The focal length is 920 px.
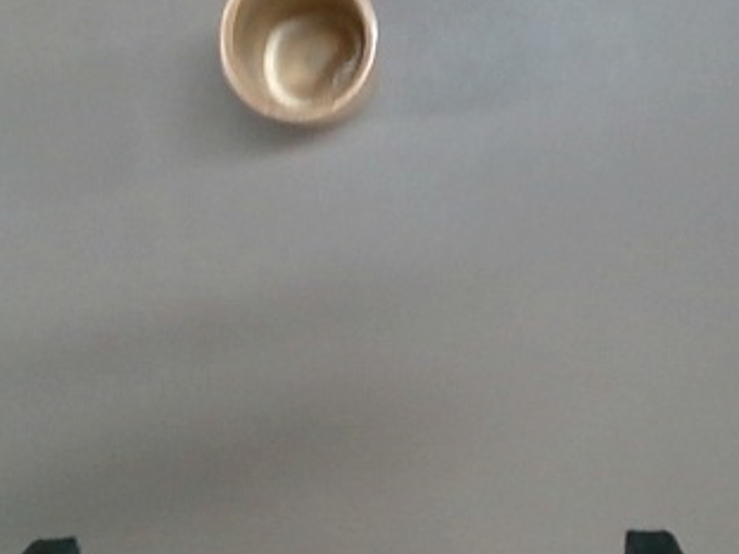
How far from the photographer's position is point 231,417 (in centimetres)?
62.1

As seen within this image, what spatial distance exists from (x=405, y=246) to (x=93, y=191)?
0.20 m

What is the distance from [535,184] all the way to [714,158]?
119 millimetres

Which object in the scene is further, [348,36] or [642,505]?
[642,505]

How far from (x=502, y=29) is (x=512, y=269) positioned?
0.16m

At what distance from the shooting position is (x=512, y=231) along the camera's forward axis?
23.62 inches

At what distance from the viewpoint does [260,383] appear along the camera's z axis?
24.30 inches

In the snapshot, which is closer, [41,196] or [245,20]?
[245,20]

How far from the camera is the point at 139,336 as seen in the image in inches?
24.18

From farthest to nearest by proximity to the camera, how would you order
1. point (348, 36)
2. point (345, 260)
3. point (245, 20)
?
point (345, 260) → point (348, 36) → point (245, 20)

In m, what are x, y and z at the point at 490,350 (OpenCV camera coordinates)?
(0.081, 0.048, 0.611)

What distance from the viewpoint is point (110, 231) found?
605 millimetres

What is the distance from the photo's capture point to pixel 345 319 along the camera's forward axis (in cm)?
61.0

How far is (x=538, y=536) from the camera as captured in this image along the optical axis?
2.060 feet

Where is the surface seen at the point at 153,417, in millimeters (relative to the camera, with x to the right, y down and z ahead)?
(-142, 91, 621)

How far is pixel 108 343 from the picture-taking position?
2.018 feet

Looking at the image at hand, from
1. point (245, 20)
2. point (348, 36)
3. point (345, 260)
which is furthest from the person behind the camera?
point (345, 260)

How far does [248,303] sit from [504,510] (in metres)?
0.22

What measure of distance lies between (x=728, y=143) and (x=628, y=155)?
0.07 metres

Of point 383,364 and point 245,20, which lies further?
point 383,364

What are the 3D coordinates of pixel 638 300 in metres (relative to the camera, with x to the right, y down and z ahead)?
(0.178, 0.015, 0.604)

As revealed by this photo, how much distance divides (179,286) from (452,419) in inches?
7.88

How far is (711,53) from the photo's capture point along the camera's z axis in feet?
1.91
